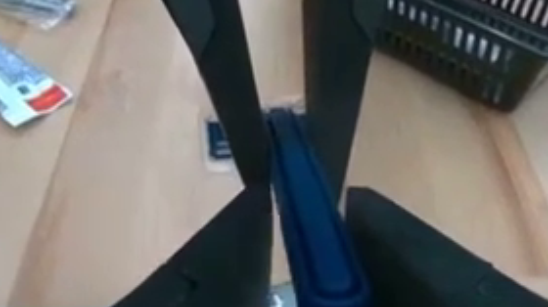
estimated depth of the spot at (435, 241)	0.083 m
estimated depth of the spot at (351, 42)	0.133 m
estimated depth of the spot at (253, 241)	0.083 m
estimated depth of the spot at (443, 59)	0.341 m
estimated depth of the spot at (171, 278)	0.072 m
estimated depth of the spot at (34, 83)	0.330 m
